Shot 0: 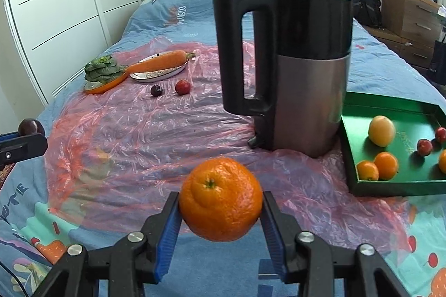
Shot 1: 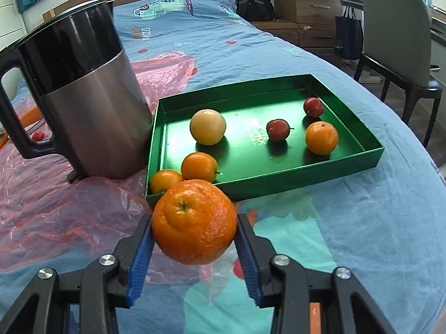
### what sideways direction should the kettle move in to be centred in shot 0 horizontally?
left

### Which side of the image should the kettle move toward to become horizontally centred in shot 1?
right

